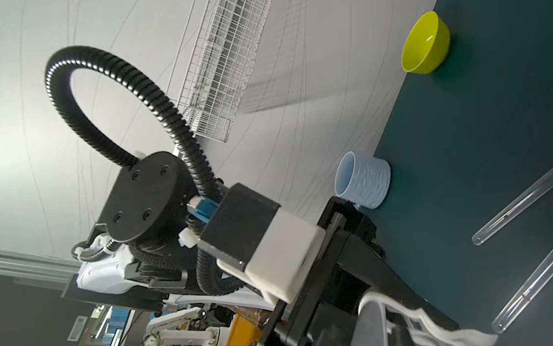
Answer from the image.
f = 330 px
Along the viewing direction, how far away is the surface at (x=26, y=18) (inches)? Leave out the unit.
26.0
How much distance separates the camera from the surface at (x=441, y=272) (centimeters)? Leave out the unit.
43.4
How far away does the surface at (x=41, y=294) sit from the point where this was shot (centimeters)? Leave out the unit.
88.3
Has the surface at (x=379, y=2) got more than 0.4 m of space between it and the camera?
yep
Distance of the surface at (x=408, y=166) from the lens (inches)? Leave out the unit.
23.0
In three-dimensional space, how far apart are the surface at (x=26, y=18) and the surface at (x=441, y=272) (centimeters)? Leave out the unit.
76.6
